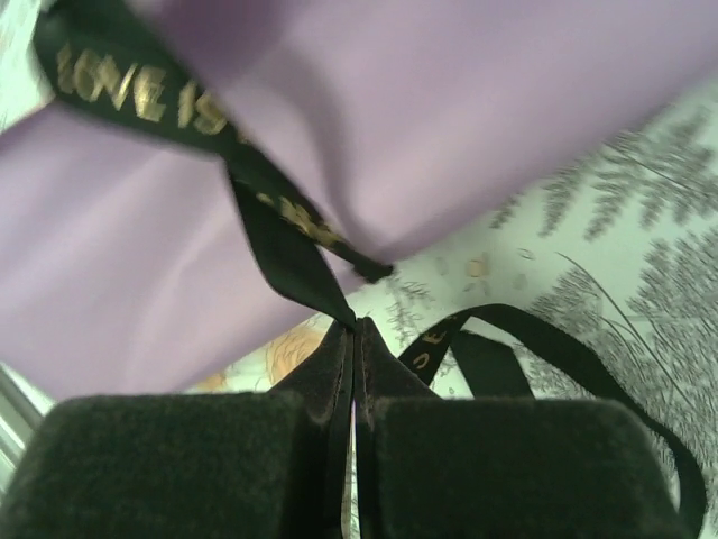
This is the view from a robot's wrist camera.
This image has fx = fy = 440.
[request] how far the purple paper seen at (448,135) from the spot at (469,262)
Report lengths in mm. A rough figure will do. Format: JSON
[reply] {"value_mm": 56}
[request] The purple paper seen at (448,135) is how far from the camera? Report lengths in mm. A rough figure will do. Format: JSON
[reply] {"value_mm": 164}
[request] From this vantage point, how far off is the spot at (469,262)? Report lengths in mm. A rough figure will do. Format: JSON
[reply] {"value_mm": 191}
[request] What's the distance to the spot at (578,215) from the camera position? Report lengths in mm. A rough figure will do. Format: JSON
[reply] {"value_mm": 179}
[request] Which is the more faraway one, the spot at (314,283) or the spot at (577,250)? Format: JSON
[reply] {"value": "spot at (577,250)"}
